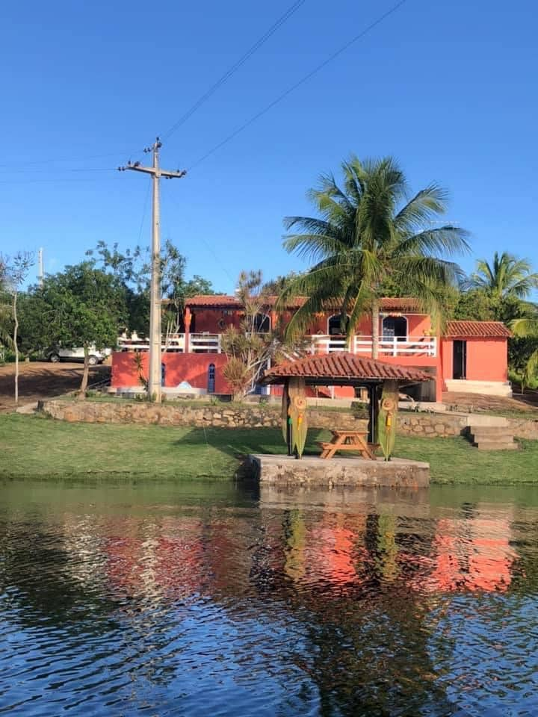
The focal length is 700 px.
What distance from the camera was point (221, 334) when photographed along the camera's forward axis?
30.9 m

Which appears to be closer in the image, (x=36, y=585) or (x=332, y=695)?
(x=332, y=695)

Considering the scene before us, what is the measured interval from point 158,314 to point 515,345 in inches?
839

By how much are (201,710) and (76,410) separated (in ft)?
66.5

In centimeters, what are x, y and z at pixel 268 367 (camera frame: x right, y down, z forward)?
(-2, 37, 3053)

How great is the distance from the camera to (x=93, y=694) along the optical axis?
17.2ft

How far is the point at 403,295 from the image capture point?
36.3m

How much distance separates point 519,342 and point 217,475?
24464 mm

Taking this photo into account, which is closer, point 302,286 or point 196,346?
point 302,286

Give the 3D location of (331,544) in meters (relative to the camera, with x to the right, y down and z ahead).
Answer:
(0.96, 2.85, 10.81)

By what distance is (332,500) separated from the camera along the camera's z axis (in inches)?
619

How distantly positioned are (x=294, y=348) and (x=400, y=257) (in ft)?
20.2

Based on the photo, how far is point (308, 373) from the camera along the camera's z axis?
18.1 meters

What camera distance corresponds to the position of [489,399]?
31.9 meters

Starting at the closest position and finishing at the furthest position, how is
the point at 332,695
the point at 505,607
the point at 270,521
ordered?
the point at 332,695
the point at 505,607
the point at 270,521

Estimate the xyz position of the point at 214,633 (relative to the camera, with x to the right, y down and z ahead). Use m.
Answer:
(-0.51, 2.57, 6.58)

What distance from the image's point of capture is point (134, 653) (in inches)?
237

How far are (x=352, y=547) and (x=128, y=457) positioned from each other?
1074 cm

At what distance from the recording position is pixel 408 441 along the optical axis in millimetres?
23094

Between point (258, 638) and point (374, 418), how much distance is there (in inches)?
602

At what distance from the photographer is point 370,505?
50.0 feet

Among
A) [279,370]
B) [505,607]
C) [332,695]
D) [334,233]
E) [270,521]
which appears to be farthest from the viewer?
[334,233]

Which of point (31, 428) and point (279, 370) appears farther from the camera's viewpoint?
point (31, 428)
